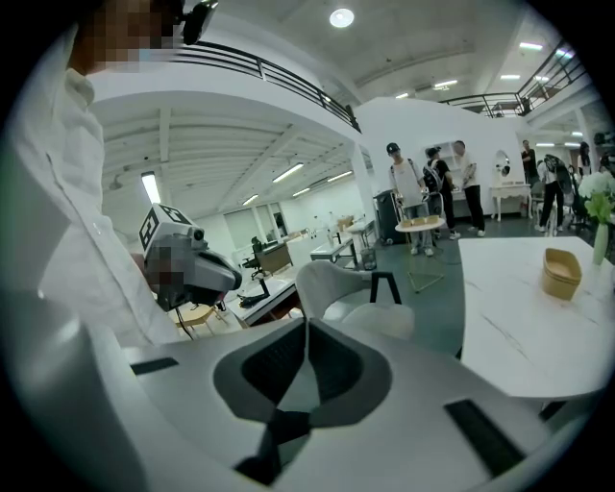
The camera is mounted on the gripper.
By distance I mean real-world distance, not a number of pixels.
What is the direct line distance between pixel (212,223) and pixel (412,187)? 6.4 m
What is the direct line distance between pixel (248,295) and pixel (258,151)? 2.8 m
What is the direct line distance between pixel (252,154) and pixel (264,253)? 2.3 m
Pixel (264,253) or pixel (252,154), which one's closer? Pixel (252,154)
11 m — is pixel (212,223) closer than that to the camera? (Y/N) Y
